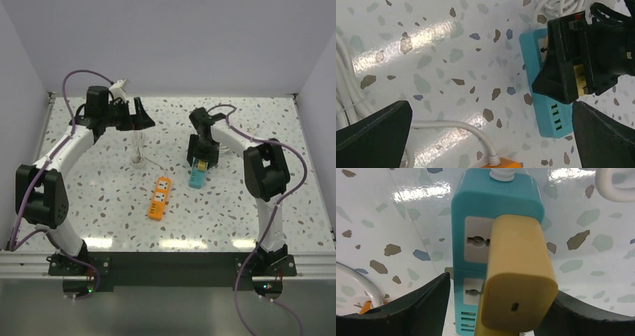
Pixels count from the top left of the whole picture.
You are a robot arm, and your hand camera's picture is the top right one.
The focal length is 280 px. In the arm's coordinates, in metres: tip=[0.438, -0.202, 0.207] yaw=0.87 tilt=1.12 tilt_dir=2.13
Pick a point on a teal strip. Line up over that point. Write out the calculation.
Teal strip: pixel (546, 115)
Spot straight below the gripper: (403, 108)
Error right in the picture ≈ 0.193 m
Error up in the picture ≈ -0.009 m
Picture right, in the arm's axes = (cos(yaw), sin(yaw)) = (cos(0.87), sin(0.87)) = (0.645, 0.764)
Picture up, in the arm's axes = (-sin(yaw), cos(yaw)) = (-0.764, 0.645)
Move = error right · picture right + error up · picture up = 0.193 · (0.645, 0.764) + (-0.009) · (-0.764, 0.645) = (0.131, 0.142) m
New position = tip + move = (0.438, -0.202) + (0.131, 0.142) = (0.569, -0.060) m
Distance to move = √(0.131² + 0.142²) = 0.193 m
Lined up to begin with (within 0.02 m)? 0.193 ≥ 0.02, so no
